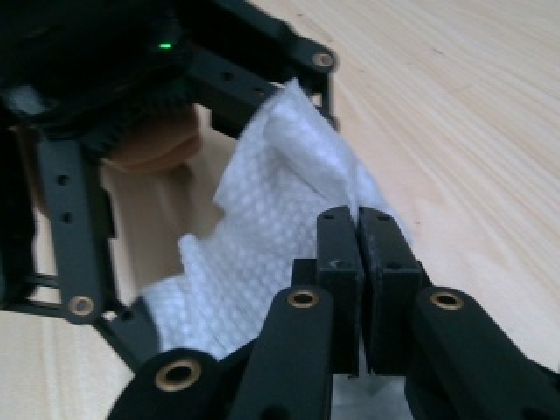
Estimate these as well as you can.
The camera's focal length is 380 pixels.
The z-distance from the camera to the wipe at 284,195 is 0.103m.
From the wipe at 284,195 to the surface at 144,233 it is 0.106m.
Given the surface at 4,342 and the surface at 56,235, the farther one from the lens is the surface at 4,342.
Of the surface at 81,149 and the surface at 158,132, the one with the larger depth is the surface at 158,132.
Between the surface at 4,342 and the surface at 81,149, the distance is 0.099m.
As far as I can tell, the surface at 504,265 is 0.150m from the camera.
